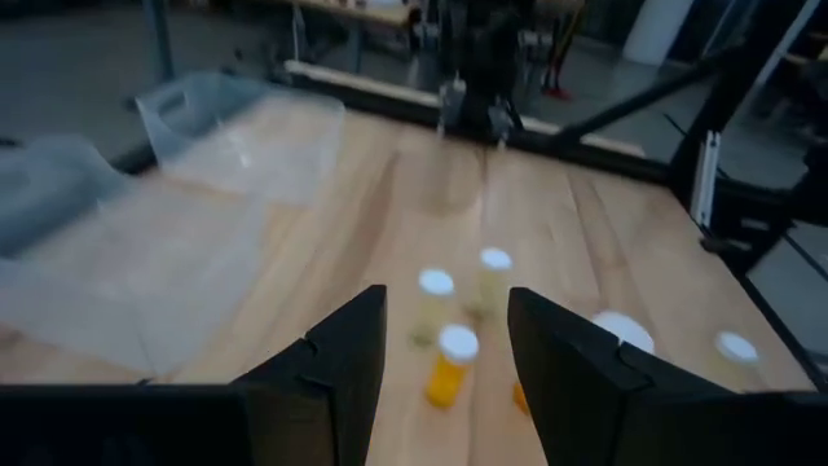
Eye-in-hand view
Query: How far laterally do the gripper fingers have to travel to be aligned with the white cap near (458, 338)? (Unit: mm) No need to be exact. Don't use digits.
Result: Eighteen millimetres right
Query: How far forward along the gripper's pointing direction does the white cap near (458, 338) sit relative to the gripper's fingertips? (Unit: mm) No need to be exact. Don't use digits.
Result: One hundred forty-eight millimetres
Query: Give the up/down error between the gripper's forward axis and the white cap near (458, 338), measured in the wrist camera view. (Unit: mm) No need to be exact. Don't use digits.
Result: One hundred six millimetres down
